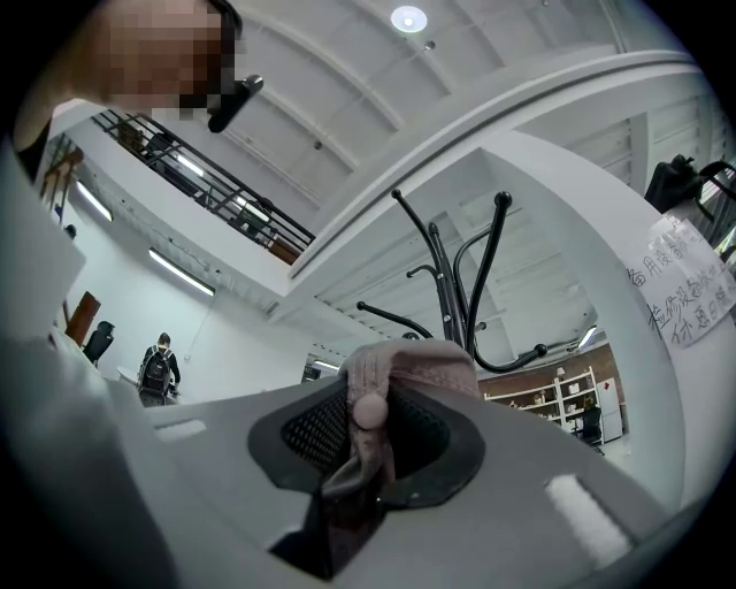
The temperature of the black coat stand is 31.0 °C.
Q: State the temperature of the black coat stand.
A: The black coat stand is at 31.0 °C.
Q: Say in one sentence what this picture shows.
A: It shows a fisheye view of a large white room, with a pink fabric item at the gripper and a black coat stand behind it.
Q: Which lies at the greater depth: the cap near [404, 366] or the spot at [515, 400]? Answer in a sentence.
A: My answer is the spot at [515, 400].
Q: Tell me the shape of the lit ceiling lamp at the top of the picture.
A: The lamp looks round.
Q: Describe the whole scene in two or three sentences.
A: A wide-angle camera looks up into a white indoor space with a high ceiling and an upper level behind a dark railing. A pale pink fabric item with a round button sits on the grey gripper in the foreground, with a black coat stand rising behind it. A person wearing a backpack stands in the background on the left, and a sheet of paper with handwriting is stuck up on the right.
